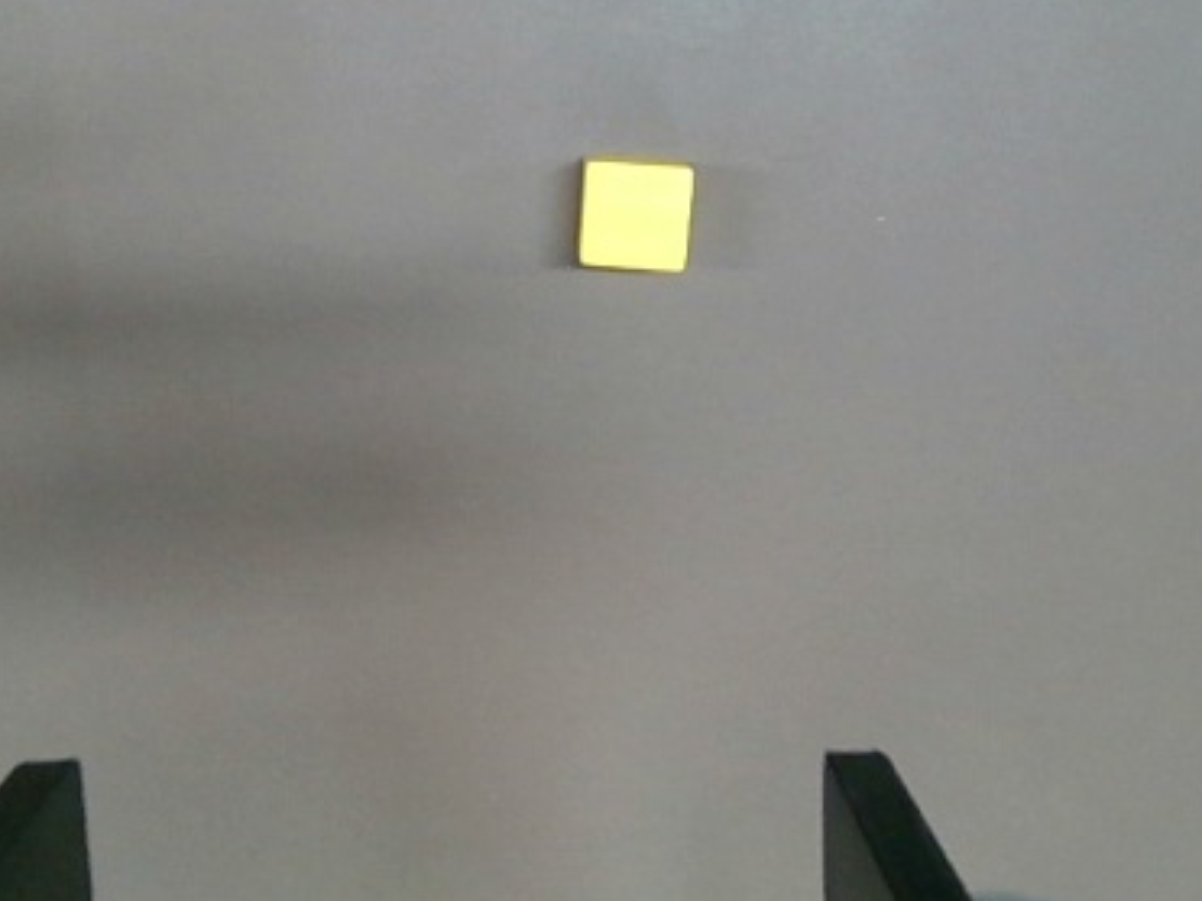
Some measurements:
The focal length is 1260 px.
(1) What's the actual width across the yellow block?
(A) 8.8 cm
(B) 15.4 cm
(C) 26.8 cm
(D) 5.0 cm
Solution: (D) 5.0 cm
